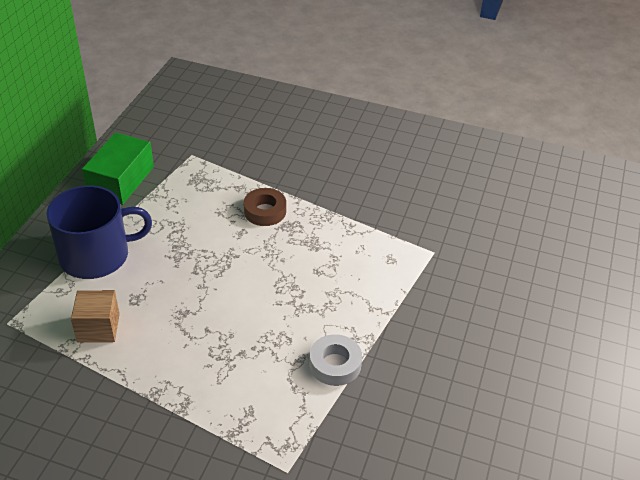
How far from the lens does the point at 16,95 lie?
1419 millimetres

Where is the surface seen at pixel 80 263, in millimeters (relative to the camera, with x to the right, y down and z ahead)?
(-307, 30, 1088)

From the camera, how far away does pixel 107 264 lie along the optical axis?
1.10 m

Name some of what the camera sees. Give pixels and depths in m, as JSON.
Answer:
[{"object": "cube", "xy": [95, 316], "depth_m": 1.004}, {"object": "block", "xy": [120, 165], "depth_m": 1.200}]

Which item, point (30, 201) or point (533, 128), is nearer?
point (30, 201)

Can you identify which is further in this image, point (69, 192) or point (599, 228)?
point (599, 228)

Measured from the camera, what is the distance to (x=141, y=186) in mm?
1243

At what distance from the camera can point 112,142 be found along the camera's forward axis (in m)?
1.24

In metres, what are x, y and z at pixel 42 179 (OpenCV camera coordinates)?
(-0.510, -0.111, 1.560)

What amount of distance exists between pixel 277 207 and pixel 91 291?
29.1cm

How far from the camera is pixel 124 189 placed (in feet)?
3.95

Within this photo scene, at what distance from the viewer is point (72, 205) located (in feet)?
3.69

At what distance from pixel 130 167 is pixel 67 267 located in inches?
7.14

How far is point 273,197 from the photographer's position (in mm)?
1208

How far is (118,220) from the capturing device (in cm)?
108.4

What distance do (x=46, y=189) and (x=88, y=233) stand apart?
58.0cm

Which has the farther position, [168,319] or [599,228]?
[599,228]

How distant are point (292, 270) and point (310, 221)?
0.325 ft
